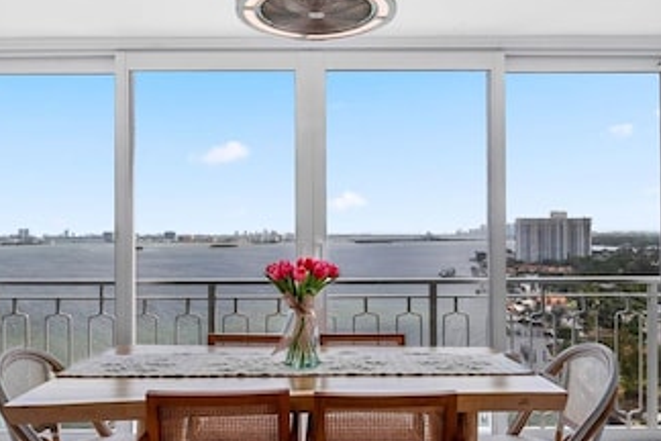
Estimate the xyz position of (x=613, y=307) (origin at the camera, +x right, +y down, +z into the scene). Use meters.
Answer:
(1.86, 0.58, 4.59)

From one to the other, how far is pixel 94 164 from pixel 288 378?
7.98ft

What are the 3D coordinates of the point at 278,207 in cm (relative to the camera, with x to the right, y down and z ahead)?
(-32, -7, 415)

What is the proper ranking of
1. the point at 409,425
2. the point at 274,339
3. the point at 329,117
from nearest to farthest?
the point at 409,425, the point at 274,339, the point at 329,117

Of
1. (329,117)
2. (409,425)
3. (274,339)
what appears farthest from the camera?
(329,117)

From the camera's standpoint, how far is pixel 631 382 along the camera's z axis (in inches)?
180

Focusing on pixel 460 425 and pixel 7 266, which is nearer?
pixel 460 425

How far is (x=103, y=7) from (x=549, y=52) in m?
2.59

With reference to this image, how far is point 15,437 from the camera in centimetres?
237

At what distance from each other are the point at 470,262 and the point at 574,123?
1.09m

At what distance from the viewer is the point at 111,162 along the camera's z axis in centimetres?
426

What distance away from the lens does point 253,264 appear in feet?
14.0

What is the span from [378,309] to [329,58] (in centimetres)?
167

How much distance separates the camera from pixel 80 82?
434cm

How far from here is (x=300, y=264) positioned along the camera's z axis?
271 cm

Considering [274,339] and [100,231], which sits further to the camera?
[100,231]

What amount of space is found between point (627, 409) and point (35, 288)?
13.0ft

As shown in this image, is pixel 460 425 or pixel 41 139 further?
pixel 41 139

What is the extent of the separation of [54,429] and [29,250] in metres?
1.80

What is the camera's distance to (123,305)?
4067 mm

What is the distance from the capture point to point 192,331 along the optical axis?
15.3ft

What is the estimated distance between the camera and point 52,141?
4339 mm

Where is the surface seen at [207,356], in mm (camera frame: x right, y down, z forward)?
(-538, 590, 2936)
